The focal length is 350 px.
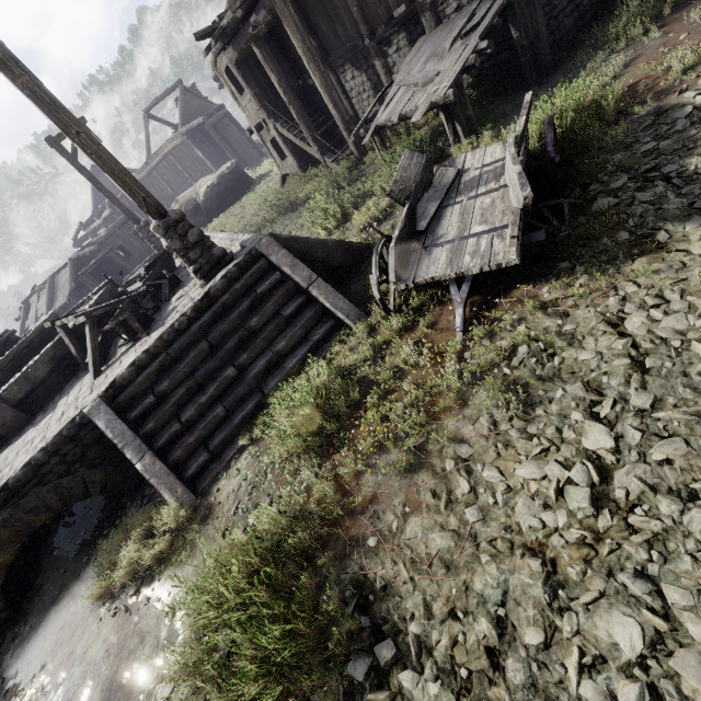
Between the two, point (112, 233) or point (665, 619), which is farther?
point (112, 233)

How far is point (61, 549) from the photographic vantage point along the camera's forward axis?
628 centimetres

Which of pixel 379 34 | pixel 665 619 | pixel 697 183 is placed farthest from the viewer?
pixel 379 34

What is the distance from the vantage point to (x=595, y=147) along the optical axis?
5188 mm

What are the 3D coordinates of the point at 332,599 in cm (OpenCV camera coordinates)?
(-15, 210, 296)

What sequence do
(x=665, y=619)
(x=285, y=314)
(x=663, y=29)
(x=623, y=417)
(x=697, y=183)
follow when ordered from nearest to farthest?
(x=665, y=619), (x=623, y=417), (x=697, y=183), (x=285, y=314), (x=663, y=29)

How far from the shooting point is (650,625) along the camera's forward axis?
1.98 metres

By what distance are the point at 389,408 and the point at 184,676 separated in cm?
305

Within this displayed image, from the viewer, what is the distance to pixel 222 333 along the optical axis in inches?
224

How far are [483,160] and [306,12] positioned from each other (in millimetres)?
11059

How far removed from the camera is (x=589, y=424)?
2.80 meters

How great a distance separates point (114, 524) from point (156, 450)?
5.91ft

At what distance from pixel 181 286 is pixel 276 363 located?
3.64m

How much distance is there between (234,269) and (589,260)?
5006mm

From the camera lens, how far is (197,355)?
18.4ft

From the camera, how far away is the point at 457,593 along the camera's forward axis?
2586mm

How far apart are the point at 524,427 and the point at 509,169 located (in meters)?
2.89

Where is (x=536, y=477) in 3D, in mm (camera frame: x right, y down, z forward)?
(1462, 996, 2760)

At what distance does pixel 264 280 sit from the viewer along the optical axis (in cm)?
595

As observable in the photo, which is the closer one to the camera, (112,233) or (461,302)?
(461,302)

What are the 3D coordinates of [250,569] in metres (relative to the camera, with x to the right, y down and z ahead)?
(-0.99, 2.16, 3.46)

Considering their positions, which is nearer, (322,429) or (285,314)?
(322,429)

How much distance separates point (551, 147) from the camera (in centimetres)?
448
